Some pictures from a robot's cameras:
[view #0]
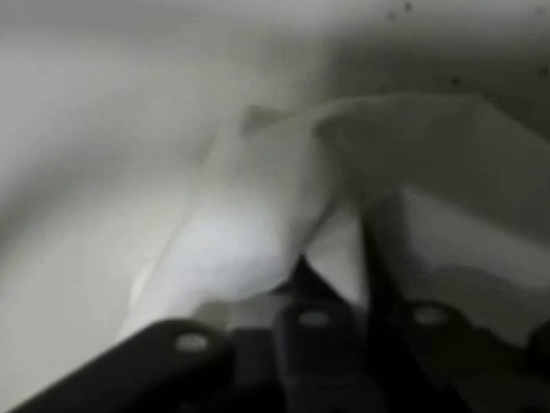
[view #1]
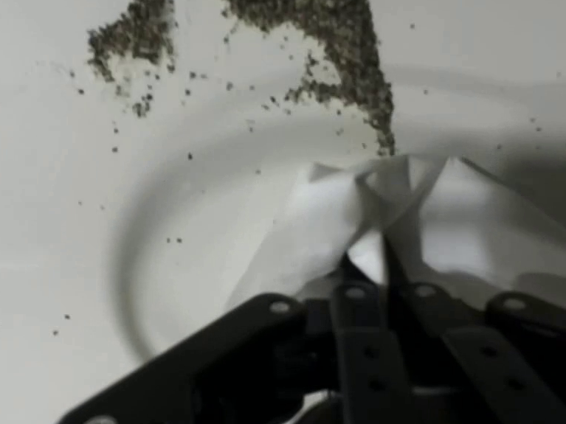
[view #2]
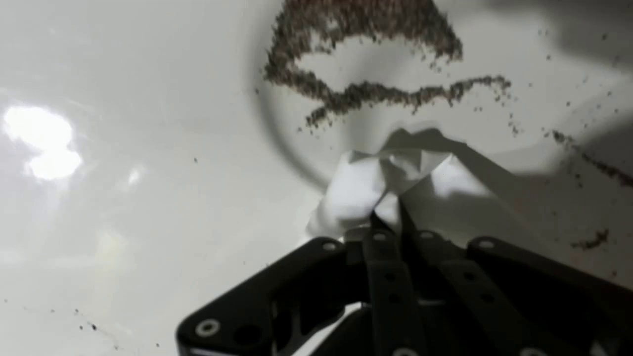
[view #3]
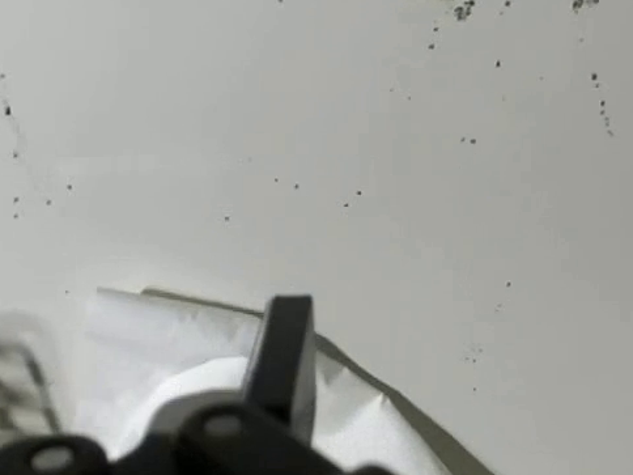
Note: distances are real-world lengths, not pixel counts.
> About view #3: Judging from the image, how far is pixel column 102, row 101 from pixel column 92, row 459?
23.7 cm
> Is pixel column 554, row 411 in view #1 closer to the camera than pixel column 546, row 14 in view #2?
Yes
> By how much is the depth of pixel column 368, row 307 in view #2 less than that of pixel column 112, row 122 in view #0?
5.7 cm
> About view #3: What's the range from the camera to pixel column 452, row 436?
35.0 cm
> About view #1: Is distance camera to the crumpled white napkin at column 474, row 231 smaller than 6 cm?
No
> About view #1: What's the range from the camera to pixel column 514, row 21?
16.5 cm
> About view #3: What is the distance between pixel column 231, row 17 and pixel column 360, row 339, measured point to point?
12.0 cm
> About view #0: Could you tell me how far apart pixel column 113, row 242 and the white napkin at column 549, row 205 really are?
7.5 cm
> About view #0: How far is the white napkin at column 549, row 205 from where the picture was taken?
15.4 cm
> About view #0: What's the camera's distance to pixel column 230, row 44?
14.7 cm
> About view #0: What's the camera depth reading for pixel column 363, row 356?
12.2 cm
